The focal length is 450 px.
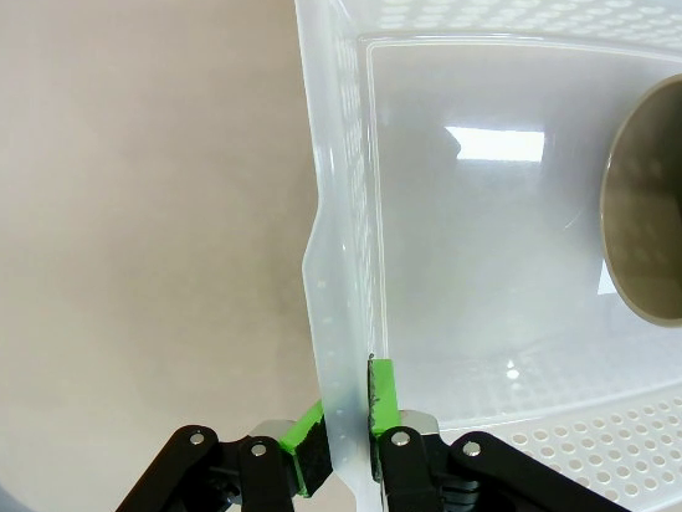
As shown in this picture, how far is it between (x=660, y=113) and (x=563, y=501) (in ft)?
0.522

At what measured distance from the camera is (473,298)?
20.3 centimetres

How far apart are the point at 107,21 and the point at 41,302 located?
0.534 feet

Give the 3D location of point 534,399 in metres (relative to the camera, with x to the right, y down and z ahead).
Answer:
(0.103, 0.077, 0.217)

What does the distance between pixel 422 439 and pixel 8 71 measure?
24.3 centimetres

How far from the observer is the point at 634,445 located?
184 millimetres

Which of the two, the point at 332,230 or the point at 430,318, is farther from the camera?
the point at 430,318

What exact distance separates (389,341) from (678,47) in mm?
198

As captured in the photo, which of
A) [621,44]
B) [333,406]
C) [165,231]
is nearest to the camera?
[333,406]

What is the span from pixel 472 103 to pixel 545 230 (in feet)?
0.226

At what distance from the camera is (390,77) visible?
0.161 m

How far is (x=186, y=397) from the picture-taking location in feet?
0.790

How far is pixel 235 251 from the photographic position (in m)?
0.201

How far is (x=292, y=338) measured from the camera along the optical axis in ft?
0.715

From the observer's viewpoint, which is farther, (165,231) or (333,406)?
(165,231)

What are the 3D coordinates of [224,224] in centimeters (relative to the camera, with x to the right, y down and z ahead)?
(-5.2, -1.4, 19.6)

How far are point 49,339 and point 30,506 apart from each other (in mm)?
276

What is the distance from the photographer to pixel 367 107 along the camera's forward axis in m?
0.167

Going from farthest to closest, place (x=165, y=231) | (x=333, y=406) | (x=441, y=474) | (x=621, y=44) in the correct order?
1. (x=165, y=231)
2. (x=621, y=44)
3. (x=333, y=406)
4. (x=441, y=474)

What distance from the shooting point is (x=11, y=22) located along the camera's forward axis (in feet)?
0.521

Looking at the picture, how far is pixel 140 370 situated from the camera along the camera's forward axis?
0.776ft

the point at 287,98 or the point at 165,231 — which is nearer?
the point at 287,98

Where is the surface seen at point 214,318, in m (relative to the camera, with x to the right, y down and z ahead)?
(-0.063, 0.031, 0.217)
